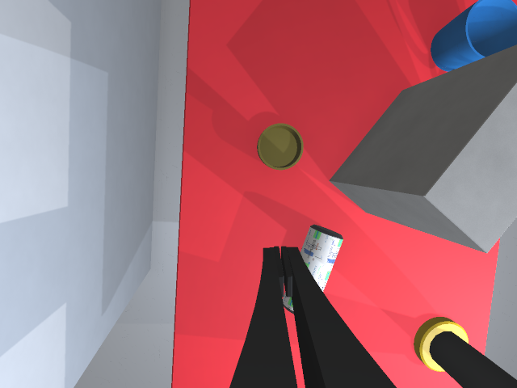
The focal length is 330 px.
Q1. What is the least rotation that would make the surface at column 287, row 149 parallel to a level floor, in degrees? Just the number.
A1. 0

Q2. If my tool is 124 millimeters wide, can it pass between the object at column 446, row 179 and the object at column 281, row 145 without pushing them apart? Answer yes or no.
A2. No

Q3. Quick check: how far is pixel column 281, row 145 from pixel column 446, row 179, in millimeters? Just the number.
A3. 261

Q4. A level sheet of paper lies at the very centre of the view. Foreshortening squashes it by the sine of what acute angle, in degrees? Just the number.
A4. 81

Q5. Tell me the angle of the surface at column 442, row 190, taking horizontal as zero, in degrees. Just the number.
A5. 0

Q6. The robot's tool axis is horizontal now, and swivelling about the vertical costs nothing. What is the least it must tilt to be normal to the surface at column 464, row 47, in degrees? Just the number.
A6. 3

